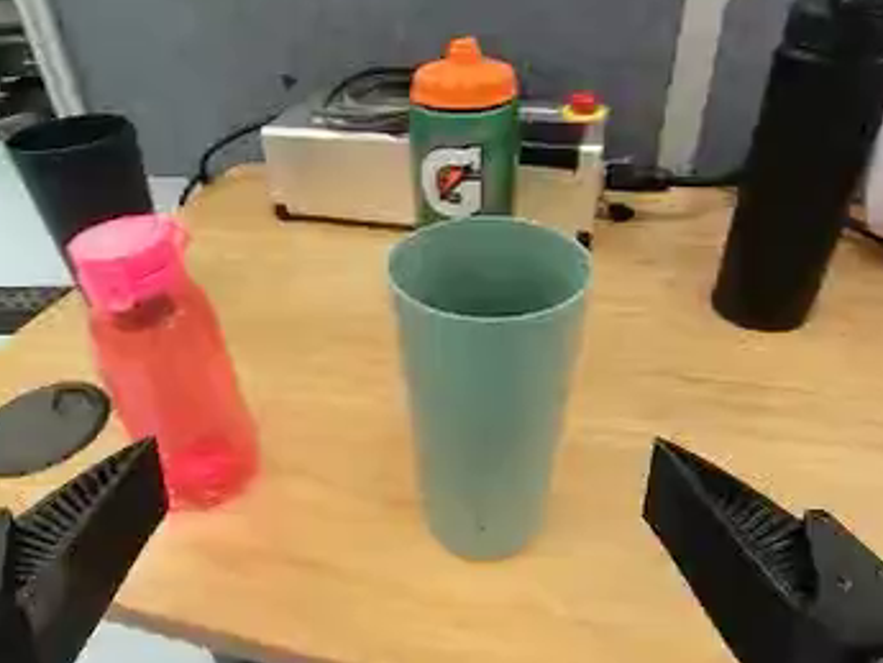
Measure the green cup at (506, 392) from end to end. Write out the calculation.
True size ≈ 16.7 cm
Edge pixels: (482, 216), (526, 538)
Size in the image = √((526 - 482)² + (538 - 216)²) = 325 px
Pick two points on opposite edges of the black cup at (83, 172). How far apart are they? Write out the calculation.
True size ≈ 8.3 cm
Edge pixels: (30, 198), (137, 147)
Size in the image = √((137 - 30)² + (198 - 147)²) = 119 px
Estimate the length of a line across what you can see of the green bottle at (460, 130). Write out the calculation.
True size ≈ 7.0 cm
Edge pixels: (410, 130), (518, 130)
Size in the image = 518 - 410 = 108 px
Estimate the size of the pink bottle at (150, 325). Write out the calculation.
True size ≈ 17.2 cm
Edge pixels: (114, 221), (214, 506)
Size in the image = √((214 - 114)² + (506 - 221)²) = 302 px
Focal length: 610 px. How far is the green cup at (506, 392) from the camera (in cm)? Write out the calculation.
Distance from the camera = focal length × true size / size in the image = 610 × 16.7 / 325 = 31.3 cm
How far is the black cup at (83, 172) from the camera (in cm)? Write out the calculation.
Distance from the camera = focal length × true size / size in the image = 610 × 8.3 / 119 = 42.5 cm
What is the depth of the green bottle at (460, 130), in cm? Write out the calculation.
Distance from the camera = focal length × true size / size in the image = 610 × 7.0 / 108 = 39.5 cm
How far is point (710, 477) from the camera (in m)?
0.153
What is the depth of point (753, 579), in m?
0.126
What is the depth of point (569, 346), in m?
0.250
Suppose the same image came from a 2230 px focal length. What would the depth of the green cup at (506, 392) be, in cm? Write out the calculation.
Distance from the camera = focal length × true size / size in the image = 2230 × 16.7 / 325 = 114.6 cm
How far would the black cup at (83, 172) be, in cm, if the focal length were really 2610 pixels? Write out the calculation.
Distance from the camera = focal length × true size / size in the image = 2610 × 8.3 / 119 = 182.0 cm
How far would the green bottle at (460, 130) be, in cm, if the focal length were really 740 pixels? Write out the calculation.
Distance from the camera = focal length × true size / size in the image = 740 × 7.0 / 108 = 48.0 cm
